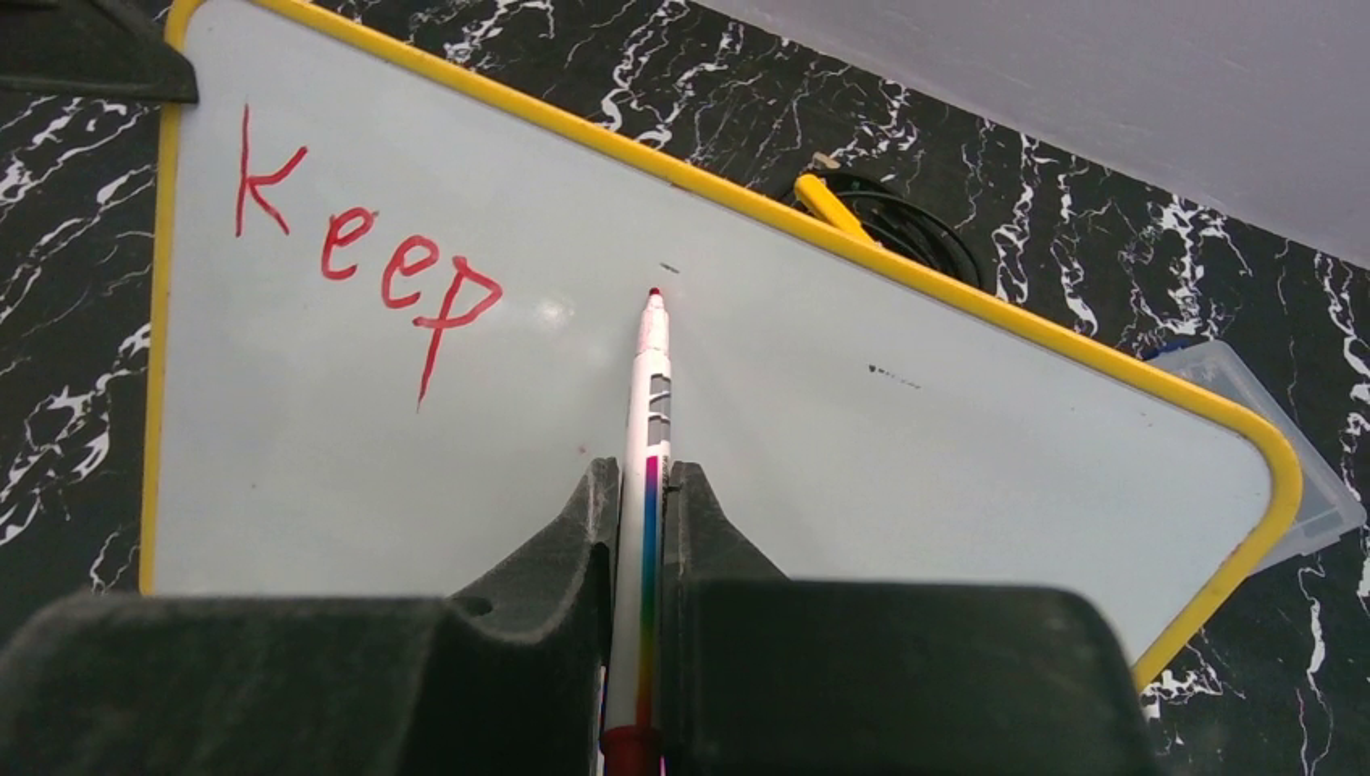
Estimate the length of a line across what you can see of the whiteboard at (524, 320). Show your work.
Real size ≈ 32.1 cm
Edges: (158, 291), (1159, 373)
Size in the image = √((1159 − 158)² + (373 − 291)²) = 1004 px
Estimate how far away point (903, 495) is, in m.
0.205
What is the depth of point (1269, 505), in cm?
17.8
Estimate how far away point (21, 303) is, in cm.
40.7
